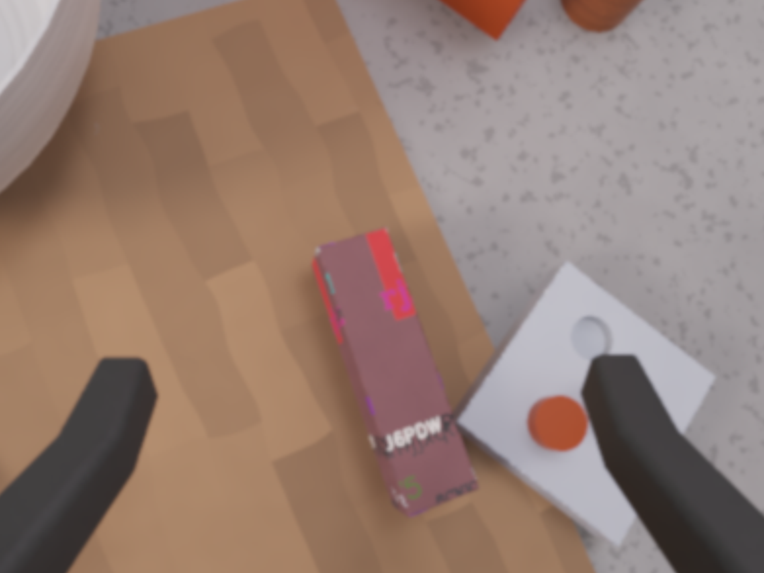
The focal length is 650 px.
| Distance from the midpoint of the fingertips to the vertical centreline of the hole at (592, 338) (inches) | 4.5 |
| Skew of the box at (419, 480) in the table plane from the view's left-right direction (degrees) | 71 |
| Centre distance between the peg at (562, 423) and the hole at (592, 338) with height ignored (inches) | 1.6 |
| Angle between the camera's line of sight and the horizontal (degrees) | 75 |
